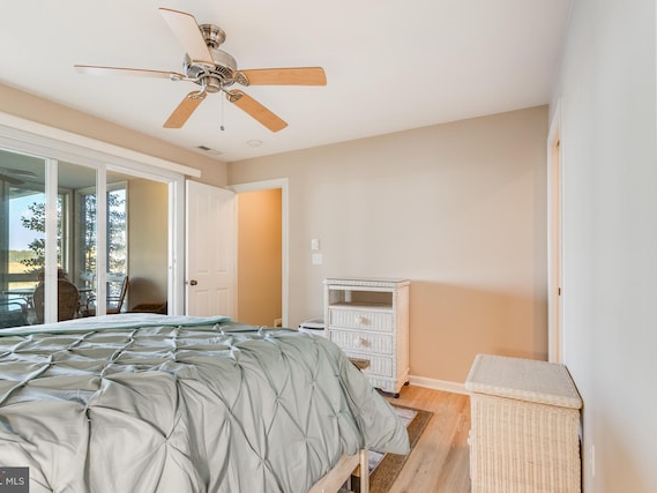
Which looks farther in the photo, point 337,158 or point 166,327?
point 337,158

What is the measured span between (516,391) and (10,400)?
1802 millimetres

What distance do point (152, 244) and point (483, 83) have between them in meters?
4.41

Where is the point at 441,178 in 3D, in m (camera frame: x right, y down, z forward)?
(1.06, -0.64, 3.28)

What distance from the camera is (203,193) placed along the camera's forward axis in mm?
4083

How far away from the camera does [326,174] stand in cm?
390

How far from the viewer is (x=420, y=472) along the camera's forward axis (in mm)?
1962

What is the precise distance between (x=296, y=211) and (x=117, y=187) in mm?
2427

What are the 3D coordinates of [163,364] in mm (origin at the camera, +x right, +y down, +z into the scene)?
(-581, 413, 1199)

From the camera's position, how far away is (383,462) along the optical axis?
6.75 ft

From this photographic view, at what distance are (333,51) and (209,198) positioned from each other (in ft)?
8.46

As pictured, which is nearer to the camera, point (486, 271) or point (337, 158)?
point (486, 271)

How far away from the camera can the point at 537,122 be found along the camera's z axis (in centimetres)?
292

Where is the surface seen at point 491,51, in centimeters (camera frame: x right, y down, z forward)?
(100, -120, 216)

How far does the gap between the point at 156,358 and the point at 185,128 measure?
2714 mm

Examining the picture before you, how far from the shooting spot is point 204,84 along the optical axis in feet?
6.32

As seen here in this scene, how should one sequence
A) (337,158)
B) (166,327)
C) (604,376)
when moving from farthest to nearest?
(337,158), (166,327), (604,376)

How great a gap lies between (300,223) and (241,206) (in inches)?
45.6

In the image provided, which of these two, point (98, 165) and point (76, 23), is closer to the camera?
point (76, 23)

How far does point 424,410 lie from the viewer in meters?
2.76

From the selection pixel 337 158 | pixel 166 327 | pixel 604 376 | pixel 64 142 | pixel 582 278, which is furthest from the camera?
pixel 337 158

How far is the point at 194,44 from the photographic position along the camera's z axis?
5.15 feet

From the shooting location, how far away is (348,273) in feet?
12.3
